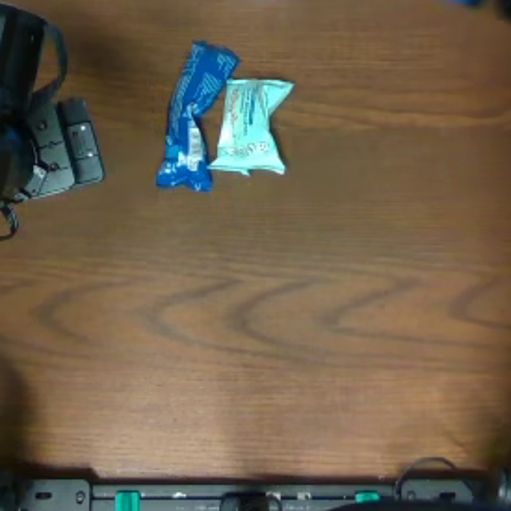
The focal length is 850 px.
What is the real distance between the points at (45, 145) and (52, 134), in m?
0.010
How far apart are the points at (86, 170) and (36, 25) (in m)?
0.145
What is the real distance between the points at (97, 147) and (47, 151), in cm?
3.9
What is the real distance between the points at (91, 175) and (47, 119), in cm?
5.4
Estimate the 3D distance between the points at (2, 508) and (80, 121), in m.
0.325
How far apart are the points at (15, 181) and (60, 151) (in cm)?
6.0
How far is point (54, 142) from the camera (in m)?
0.611
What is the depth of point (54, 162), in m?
0.612
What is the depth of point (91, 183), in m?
0.632
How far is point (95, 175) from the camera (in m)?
0.632
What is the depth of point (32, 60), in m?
0.523
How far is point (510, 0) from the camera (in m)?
0.845
